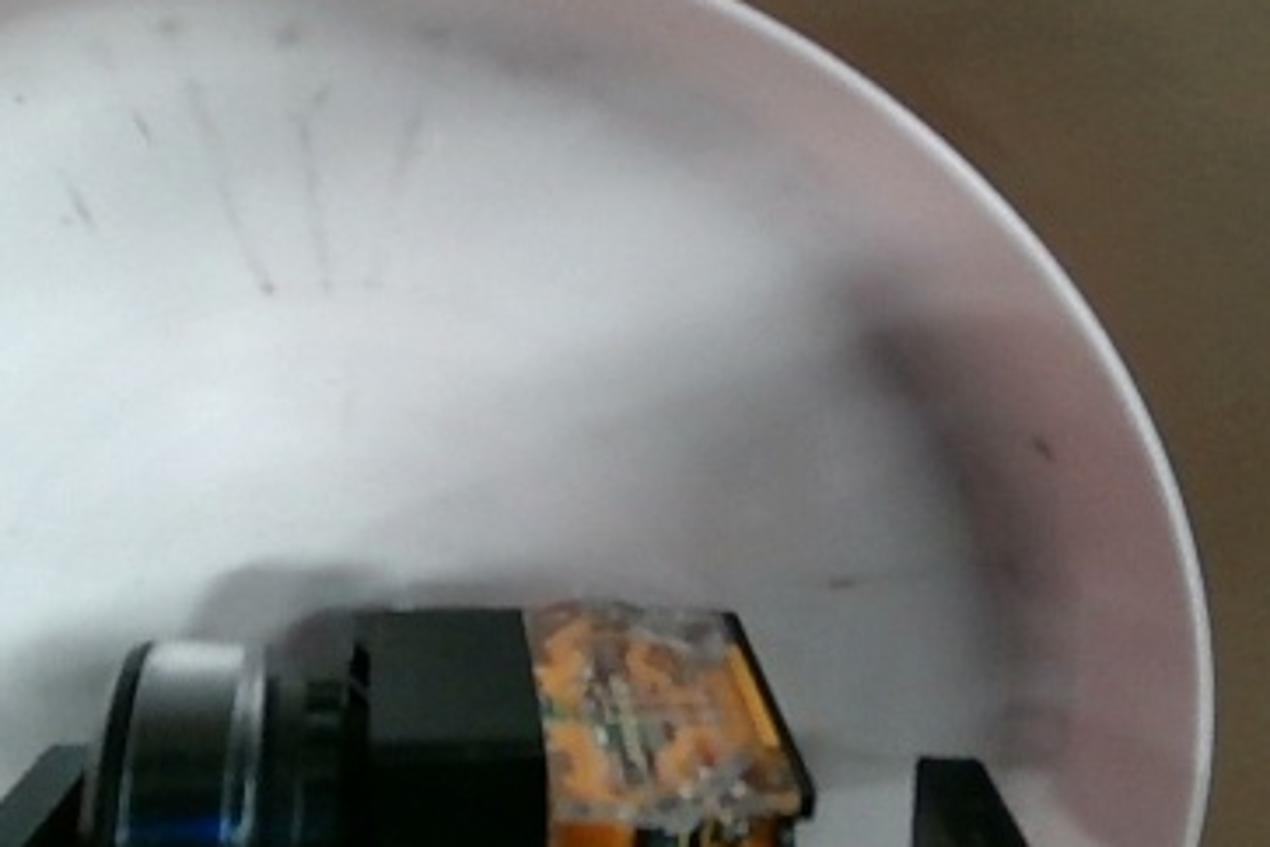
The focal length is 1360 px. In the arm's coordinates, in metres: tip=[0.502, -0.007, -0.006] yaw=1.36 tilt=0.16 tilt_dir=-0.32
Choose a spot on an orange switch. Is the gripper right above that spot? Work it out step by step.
Orange switch: pixel (540, 768)
Going straight down, the gripper lands at: (528, 789)
Offset right in the picture ≈ 0.004 m
Offset up in the picture ≈ 0.025 m
Picture right, in the arm's axes = (cos(yaw), sin(yaw)) = (cos(1.36), sin(1.36)) = (0.209, 0.978)
Picture up, in the arm's axes = (-sin(yaw), cos(yaw)) = (-0.978, 0.209)
Move = offset right * picture right + offset up * picture up = 0.004 * (0.209, 0.978) + 0.025 * (-0.978, 0.209) = (-0.024, 0.009) m
Goal = tip + move = (0.502, -0.007) + (-0.024, 0.009) = (0.478, 0.002) m
Length of the move = sqrt((-0.024)^2 + 0.009^2) = 0.026 m
Lined up (within 0.02 m)? 0.026 >= 0.02, so no
